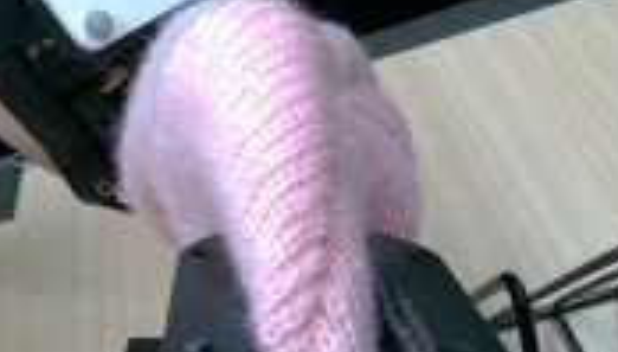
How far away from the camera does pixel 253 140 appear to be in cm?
9.5

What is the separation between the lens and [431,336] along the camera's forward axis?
0.084 metres

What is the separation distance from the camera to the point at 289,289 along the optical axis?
0.284ft

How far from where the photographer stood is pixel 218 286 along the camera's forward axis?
0.096m

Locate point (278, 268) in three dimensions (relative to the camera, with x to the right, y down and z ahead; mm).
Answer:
(-4, 11, 88)

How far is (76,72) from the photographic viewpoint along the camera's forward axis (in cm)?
22.7

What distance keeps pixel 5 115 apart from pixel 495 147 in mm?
263

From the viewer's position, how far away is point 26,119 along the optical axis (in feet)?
0.768

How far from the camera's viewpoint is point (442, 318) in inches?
3.47

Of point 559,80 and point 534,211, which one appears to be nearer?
point 534,211

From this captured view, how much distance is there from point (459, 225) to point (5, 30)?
0.804 ft

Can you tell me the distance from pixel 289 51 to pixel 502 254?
29.4cm

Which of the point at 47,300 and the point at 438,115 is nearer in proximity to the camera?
the point at 47,300

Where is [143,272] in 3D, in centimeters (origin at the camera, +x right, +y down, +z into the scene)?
(-8.9, 5.1, 40.5)

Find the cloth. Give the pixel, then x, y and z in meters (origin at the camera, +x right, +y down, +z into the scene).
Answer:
(300, 275), at (-0.001, 0.011, 0.087)

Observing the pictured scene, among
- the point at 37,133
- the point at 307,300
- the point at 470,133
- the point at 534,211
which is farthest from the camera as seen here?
the point at 470,133

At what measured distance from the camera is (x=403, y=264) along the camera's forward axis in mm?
108

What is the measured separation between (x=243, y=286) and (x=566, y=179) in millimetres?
337
